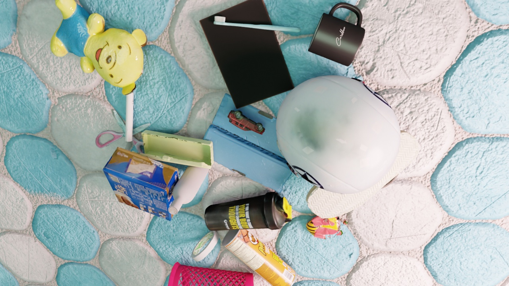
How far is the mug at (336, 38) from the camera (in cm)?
72.3
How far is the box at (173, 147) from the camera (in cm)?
89.1
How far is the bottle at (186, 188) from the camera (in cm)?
86.7
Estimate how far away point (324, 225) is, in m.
0.922
